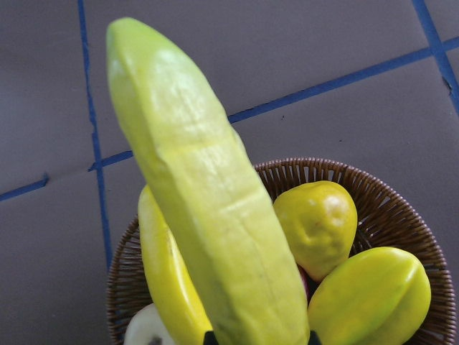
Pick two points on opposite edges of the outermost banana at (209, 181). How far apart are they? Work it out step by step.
Physical size ≈ 4.1 cm
Edges: (159, 205), (251, 163)
Size in the image = √((251 − 159)² + (205 − 163)²) = 101 px
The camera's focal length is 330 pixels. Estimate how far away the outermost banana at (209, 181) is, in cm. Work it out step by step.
Depth = focal length × physical size ÷ size in the image = 330 × 4.1 ÷ 101 = 13.4 cm
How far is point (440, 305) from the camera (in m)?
0.253
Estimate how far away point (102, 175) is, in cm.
42.6
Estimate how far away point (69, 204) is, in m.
0.436
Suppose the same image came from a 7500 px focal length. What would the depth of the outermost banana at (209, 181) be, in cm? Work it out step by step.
Depth = focal length × physical size ÷ size in the image = 7500 × 4.1 ÷ 101 = 304.5 cm
